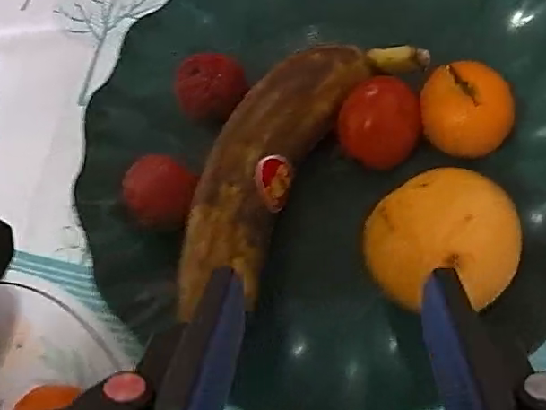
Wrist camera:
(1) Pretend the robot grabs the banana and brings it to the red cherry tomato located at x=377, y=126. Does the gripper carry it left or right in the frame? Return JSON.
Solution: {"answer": "right"}
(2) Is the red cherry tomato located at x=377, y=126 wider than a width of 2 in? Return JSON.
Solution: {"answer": false}
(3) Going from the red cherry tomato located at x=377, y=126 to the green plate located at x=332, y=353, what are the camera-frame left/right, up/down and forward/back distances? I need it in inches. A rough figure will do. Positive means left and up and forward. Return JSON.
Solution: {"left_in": 1, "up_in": -3, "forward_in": -1}
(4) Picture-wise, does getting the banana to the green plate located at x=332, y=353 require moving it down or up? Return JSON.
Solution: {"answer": "down"}
